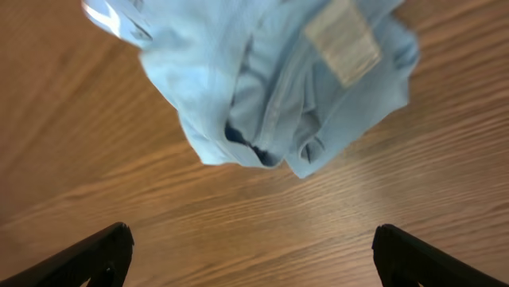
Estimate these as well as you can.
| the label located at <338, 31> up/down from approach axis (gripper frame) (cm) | up 6.7 |
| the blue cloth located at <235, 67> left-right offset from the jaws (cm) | left 1.4 |
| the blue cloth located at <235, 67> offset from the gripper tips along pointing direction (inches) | 5.3 |
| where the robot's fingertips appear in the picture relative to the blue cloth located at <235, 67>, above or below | below |
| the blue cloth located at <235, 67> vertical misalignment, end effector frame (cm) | up 4.1 |
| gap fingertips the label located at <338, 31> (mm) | 151 |
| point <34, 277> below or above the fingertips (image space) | below |
